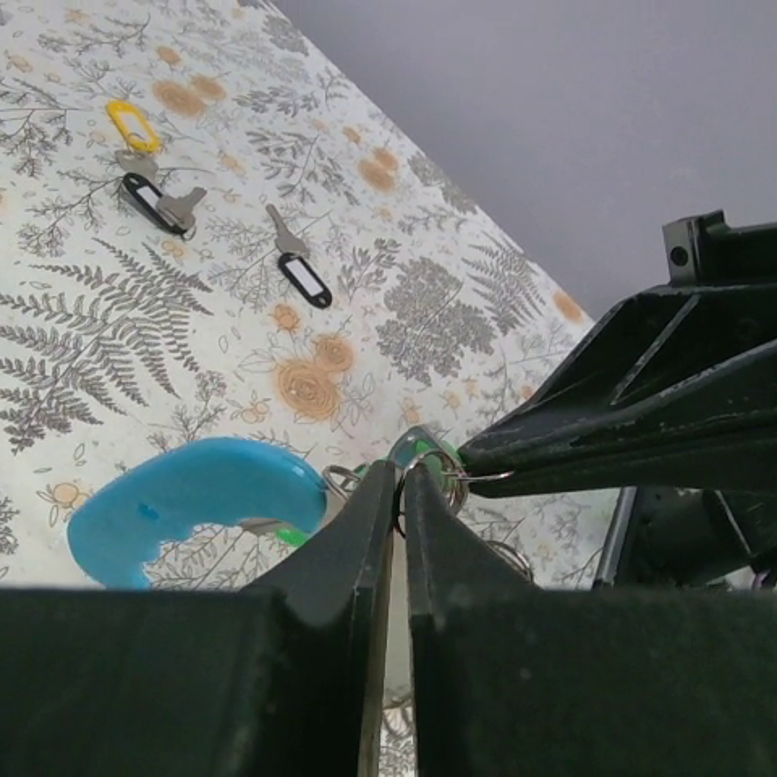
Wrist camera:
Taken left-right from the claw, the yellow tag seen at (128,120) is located 18.9 centimeters left.
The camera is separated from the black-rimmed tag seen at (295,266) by 43.9 centimeters.
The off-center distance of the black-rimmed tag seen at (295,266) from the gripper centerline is 7.7 centimeters left.
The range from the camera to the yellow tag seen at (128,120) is 42.6 centimeters.
